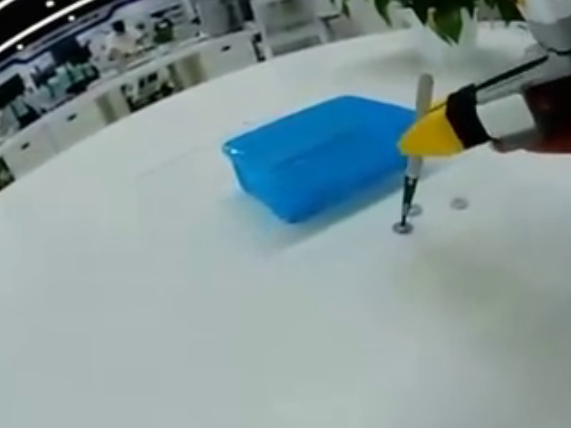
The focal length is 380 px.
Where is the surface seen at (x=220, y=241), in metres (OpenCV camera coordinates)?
(-0.058, 0.024, 0.334)

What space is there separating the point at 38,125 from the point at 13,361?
8.414ft

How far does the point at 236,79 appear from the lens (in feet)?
3.143

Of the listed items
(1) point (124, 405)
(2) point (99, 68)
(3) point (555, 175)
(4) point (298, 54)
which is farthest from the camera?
(2) point (99, 68)

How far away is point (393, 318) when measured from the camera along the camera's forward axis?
21.9 cm

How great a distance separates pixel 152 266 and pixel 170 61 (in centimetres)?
270.1

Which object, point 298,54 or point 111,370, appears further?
point 298,54

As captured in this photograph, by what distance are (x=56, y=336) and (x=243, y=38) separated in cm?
271.9

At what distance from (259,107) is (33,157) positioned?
93.47 inches

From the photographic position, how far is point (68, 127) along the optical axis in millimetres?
2308

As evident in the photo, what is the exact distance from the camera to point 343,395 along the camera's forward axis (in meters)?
0.183

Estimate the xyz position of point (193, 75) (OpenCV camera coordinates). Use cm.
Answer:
(-71.9, -115.0, 287.6)

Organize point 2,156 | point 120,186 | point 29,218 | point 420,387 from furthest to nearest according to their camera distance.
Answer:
point 2,156 → point 29,218 → point 120,186 → point 420,387

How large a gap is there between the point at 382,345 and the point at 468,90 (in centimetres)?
16.1

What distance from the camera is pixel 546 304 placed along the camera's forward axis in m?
0.194

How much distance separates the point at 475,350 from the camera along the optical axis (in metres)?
0.184

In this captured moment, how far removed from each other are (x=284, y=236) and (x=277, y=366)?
0.128m

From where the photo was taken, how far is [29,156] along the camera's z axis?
2242 mm

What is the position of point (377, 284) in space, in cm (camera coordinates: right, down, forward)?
(6.2, 4.6, 24.6)

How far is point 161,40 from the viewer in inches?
188.52

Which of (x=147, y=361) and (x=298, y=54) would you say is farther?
(x=298, y=54)

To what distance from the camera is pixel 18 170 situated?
7.335 feet

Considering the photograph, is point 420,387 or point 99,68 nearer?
point 420,387
